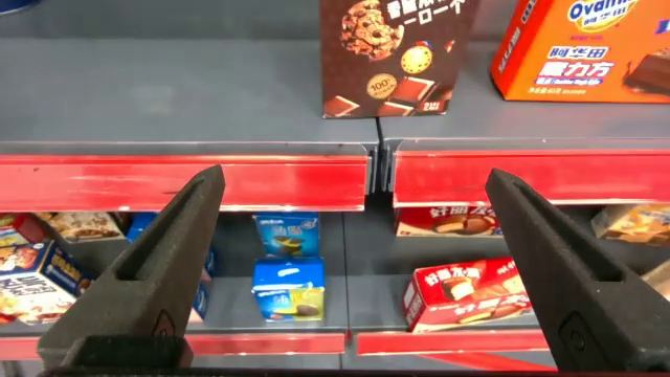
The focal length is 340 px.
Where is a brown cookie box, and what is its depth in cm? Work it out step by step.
Position in the image: (393, 52)
Opposite edges: (320, 59), (461, 59)
Span in the image = 461 − 320 = 141 px
Physical span ≈ 8.4 cm
Distance = focal length × physical span / span in the image = 340 × 8.4 / 141 = 20.3 cm
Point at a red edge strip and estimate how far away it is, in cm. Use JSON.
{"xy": [126, 183], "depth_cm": 22.5}
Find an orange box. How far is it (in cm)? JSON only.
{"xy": [586, 47], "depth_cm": 21.3}
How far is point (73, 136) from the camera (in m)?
0.23
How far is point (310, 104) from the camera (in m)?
0.25
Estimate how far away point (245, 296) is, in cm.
53.0
